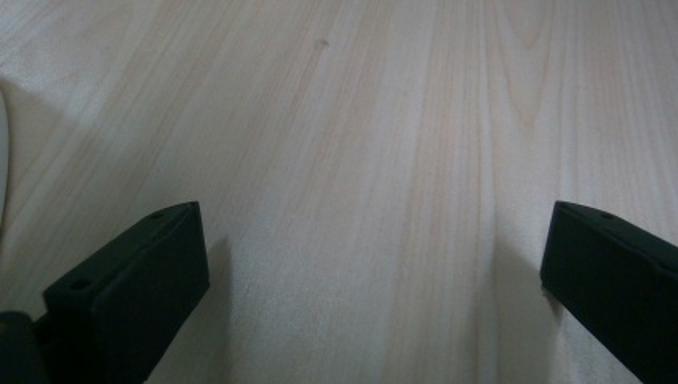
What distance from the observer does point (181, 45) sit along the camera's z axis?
0.451 feet

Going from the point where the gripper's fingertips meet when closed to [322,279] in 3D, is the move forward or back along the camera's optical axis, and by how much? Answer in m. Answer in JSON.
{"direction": "back", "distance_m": 0.018}

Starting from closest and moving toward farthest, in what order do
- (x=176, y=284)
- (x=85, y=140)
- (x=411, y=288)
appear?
(x=176, y=284)
(x=411, y=288)
(x=85, y=140)

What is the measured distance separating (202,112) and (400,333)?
97 millimetres

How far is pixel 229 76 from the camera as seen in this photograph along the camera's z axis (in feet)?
0.426

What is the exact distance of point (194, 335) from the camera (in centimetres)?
8.9

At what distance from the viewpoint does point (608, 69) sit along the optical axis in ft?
0.436

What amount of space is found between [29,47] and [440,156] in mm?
163

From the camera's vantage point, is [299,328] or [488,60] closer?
[299,328]

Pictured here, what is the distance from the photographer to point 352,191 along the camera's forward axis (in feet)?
0.355

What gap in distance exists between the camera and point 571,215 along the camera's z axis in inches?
2.91

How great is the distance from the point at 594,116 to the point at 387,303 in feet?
0.331

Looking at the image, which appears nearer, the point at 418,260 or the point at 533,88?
the point at 418,260

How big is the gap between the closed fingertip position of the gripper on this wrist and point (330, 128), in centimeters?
3.2

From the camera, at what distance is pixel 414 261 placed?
3.87 inches

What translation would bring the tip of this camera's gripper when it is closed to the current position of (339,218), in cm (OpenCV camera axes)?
(-0.9, 0.0, -0.9)

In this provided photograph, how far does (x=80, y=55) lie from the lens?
0.441ft

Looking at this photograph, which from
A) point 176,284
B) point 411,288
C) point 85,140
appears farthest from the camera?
point 85,140

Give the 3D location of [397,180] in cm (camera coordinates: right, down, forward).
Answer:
(1.8, -0.4, 11.0)

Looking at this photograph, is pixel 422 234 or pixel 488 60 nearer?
pixel 422 234

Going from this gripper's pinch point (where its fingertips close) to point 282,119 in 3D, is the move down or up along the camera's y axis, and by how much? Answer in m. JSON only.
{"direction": "up", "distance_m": 0.033}

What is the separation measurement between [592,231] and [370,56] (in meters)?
0.098

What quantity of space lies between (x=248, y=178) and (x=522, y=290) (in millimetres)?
86

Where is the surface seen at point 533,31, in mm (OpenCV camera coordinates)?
(80, -67, 143)

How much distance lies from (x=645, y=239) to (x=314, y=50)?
4.64 inches

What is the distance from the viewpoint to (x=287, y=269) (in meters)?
0.097

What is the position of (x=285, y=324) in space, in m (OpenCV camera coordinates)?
(-0.014, 0.034, 0.090)
